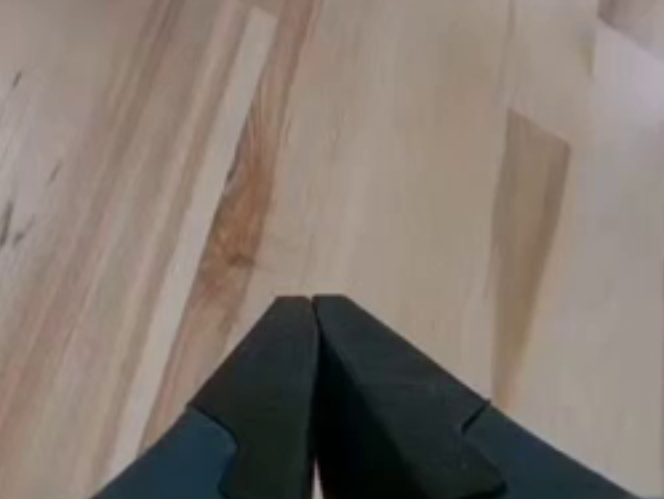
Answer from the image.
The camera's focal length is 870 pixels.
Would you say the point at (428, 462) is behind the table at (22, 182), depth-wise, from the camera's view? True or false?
false
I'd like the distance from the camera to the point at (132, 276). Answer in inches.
8.6
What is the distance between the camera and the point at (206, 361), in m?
0.223
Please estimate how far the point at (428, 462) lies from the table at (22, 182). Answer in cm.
16.7
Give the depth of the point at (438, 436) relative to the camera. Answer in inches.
2.8
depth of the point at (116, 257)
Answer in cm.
21.7
